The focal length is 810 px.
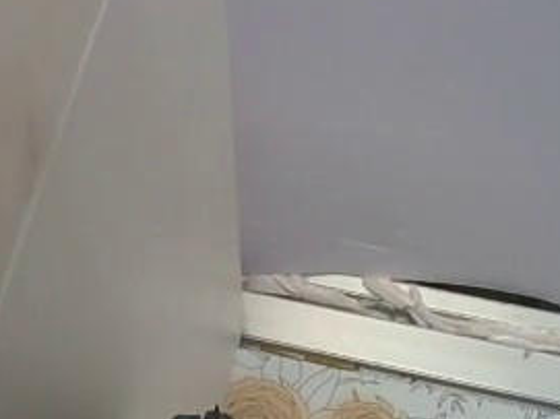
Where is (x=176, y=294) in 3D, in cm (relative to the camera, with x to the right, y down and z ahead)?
(-2.5, 2.1, 19.5)

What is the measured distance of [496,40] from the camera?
239 mm

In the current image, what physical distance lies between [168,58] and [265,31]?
10.5 centimetres

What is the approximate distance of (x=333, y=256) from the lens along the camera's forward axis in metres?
0.347

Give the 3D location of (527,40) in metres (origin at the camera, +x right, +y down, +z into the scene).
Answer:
(0.067, -0.045, 0.235)

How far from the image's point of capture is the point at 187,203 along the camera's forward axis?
0.193 m

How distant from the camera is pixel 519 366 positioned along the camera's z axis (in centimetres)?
33.0

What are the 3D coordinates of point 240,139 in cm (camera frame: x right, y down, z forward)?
(-1.5, -2.5, 30.0)

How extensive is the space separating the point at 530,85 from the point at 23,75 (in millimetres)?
182

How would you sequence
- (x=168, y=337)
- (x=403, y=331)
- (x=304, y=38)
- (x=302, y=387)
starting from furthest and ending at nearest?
(x=403, y=331), (x=302, y=387), (x=304, y=38), (x=168, y=337)

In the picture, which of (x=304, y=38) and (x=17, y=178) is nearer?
(x=17, y=178)

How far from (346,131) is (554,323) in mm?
129

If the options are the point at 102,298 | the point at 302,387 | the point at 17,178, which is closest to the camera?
the point at 17,178

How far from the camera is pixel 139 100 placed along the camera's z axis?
5.69 inches

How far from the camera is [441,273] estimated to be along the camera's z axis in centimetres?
34.6

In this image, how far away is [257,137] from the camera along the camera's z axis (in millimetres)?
298

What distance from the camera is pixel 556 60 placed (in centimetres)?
23.6

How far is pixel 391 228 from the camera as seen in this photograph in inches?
12.90

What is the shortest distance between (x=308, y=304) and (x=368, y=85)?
116 millimetres

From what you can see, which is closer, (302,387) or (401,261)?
(302,387)

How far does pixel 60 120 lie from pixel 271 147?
19.4cm

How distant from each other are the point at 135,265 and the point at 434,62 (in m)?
0.134

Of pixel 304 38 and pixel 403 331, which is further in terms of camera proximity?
pixel 403 331
